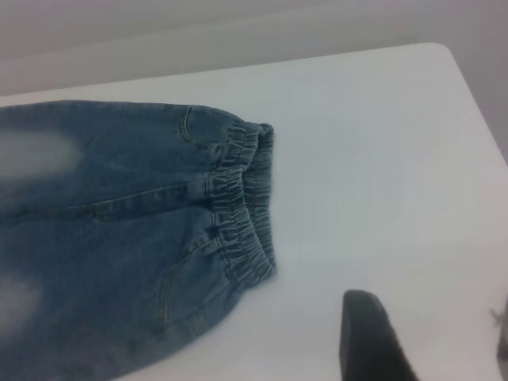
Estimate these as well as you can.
> open gripper how much for the denim hem @ [239, 184]?
(a) 3 centimeters (b) 6 centimeters (c) 4 centimeters
b
> Looking at this photo, what's the depth of the denim hem @ [239, 184]?
(a) 13 centimeters (b) 21 centimeters (c) 56 centimeters (d) 34 centimeters
c
